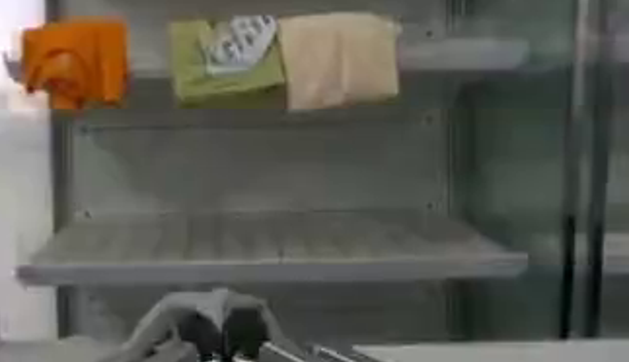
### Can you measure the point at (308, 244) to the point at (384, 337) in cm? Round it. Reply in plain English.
Measured in 3D, the distance from the point at (308, 244) to the point at (384, 337) is 42 cm.

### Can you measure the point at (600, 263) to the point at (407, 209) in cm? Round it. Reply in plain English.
Measured in 3D, the distance from the point at (600, 263) to the point at (407, 209) is 50 cm.

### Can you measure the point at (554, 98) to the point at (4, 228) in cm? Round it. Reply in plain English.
Measured in 3D, the distance from the point at (554, 98) to the point at (4, 228) is 96 cm.

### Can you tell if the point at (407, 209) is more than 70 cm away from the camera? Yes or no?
Yes

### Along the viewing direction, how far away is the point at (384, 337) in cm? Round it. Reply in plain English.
The camera depth at the point at (384, 337) is 156 cm.

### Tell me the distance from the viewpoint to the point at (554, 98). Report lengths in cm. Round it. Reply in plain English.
The point at (554, 98) appears at a camera distance of 114 cm.

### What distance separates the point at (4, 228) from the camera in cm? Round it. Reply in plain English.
Seen from the camera, the point at (4, 228) lies at a depth of 107 cm.

